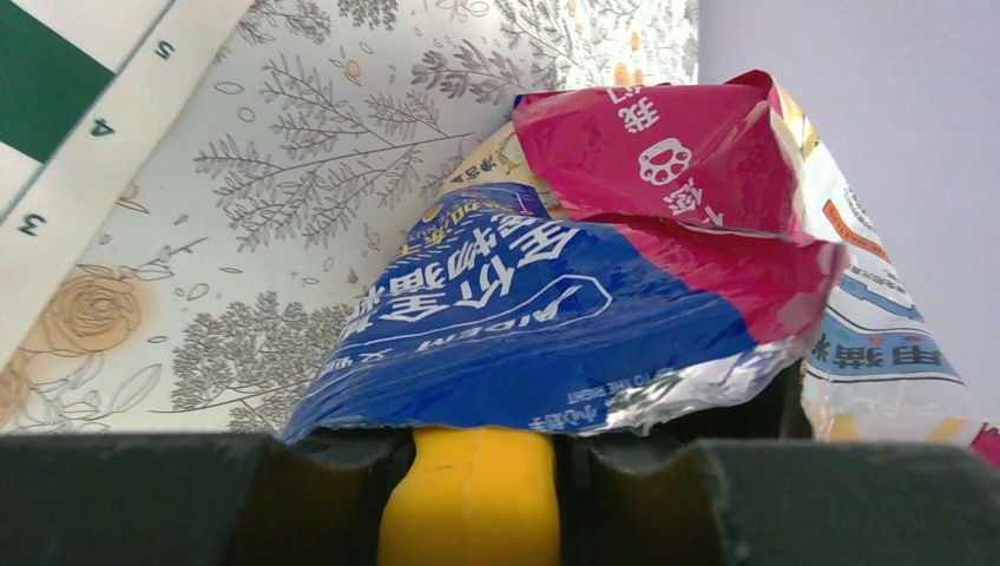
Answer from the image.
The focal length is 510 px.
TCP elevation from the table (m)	0.123
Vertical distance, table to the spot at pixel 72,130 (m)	0.000
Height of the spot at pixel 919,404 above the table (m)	0.222
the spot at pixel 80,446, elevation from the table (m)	0.169
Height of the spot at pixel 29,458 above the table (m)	0.167
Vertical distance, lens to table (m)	0.212
